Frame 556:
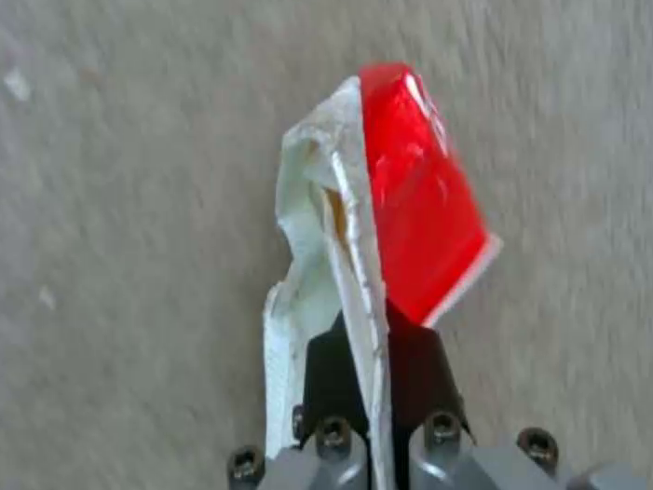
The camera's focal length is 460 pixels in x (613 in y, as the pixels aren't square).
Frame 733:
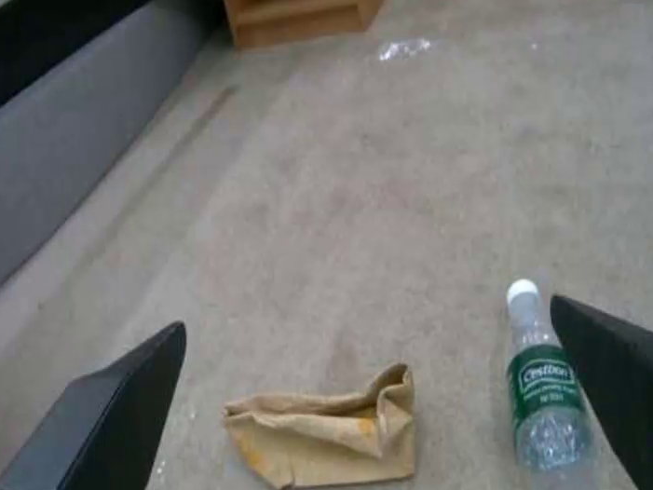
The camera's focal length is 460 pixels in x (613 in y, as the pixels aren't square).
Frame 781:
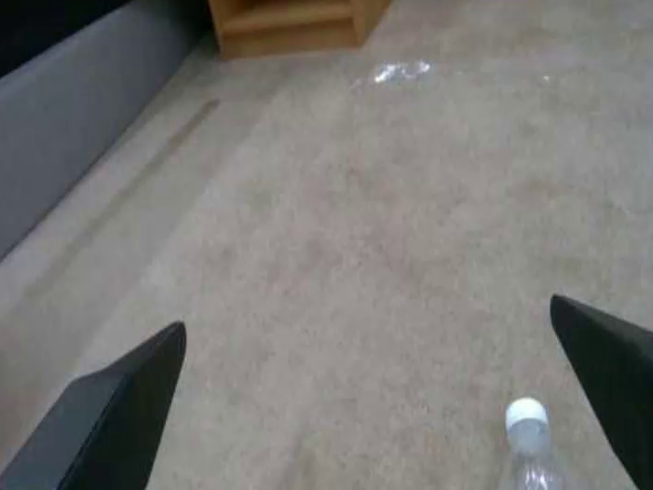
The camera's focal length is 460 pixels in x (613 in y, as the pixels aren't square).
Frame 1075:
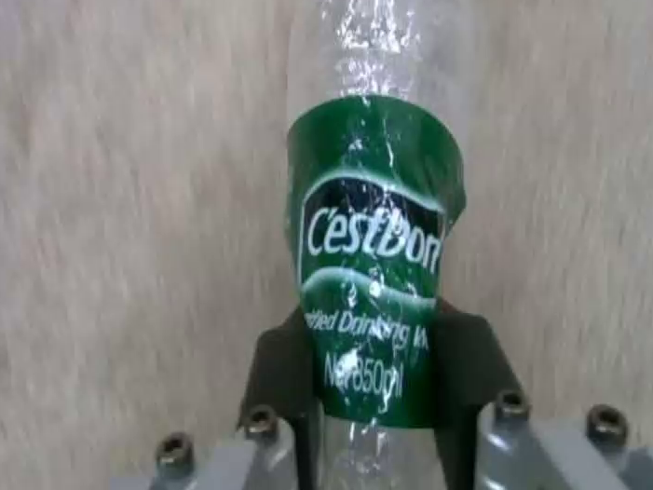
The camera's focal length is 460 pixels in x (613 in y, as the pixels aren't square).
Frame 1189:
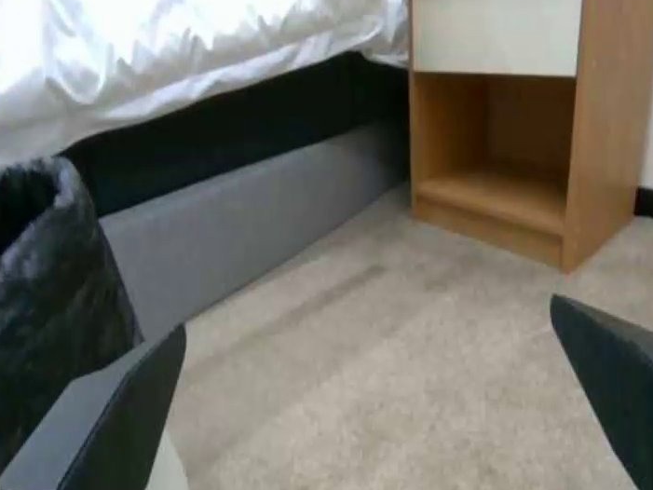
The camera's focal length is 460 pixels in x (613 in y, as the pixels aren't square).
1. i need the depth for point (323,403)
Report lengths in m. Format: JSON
{"estimate_m": 0.654}
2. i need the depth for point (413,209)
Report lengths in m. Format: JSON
{"estimate_m": 1.146}
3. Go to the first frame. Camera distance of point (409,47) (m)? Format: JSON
{"estimate_m": 0.174}
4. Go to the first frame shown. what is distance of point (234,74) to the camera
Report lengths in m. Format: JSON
{"estimate_m": 0.164}
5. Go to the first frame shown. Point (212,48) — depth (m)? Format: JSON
{"estimate_m": 0.164}
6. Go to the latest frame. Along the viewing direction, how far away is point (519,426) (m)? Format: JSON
{"estimate_m": 0.579}
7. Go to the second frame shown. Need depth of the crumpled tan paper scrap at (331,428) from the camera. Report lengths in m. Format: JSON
{"estimate_m": 0.403}
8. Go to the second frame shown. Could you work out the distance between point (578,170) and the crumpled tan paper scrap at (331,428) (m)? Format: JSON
{"estimate_m": 0.460}
